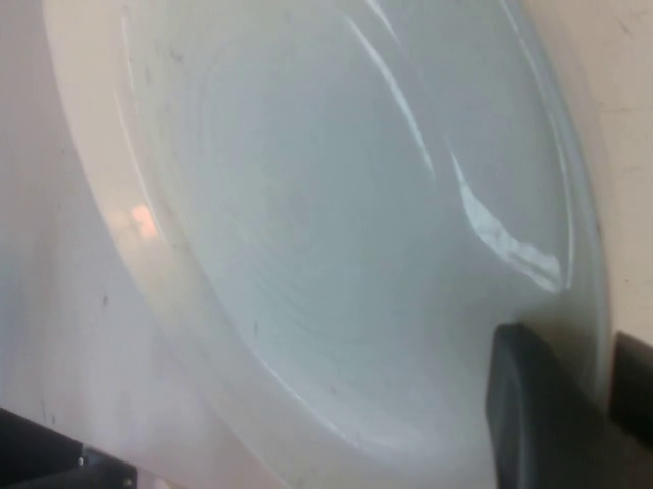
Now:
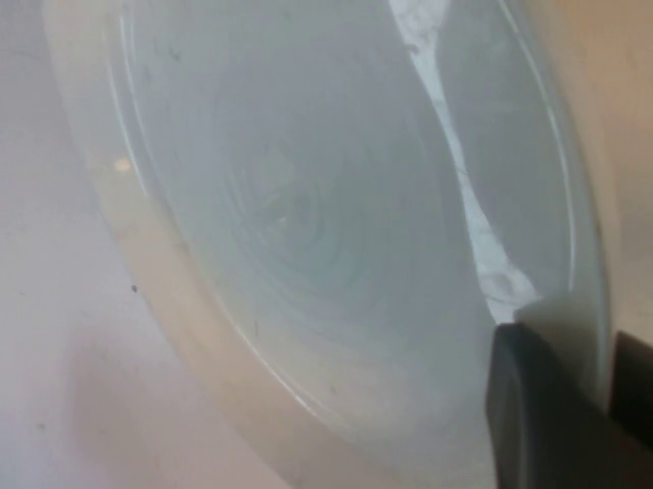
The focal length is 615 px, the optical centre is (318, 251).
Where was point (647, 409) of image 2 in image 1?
on the gripper
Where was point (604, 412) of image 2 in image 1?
on the gripper
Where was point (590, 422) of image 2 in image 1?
on the gripper
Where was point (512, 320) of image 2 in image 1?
moved
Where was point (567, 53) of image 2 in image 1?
out of view
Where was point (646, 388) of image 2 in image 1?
on the gripper
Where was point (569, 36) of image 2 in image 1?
out of view
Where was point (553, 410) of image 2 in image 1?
on the gripper
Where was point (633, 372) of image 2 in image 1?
on the gripper
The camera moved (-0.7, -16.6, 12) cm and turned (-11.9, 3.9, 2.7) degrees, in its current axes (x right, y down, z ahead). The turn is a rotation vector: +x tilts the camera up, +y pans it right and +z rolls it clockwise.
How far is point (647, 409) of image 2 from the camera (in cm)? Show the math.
Match in image 1: it moves with the camera, so can't triangulate
Estimated depth ≈ 8.9 cm
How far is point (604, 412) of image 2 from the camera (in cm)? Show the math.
Match in image 1: it moves with the camera, so can't triangulate
Estimated depth ≈ 8.1 cm
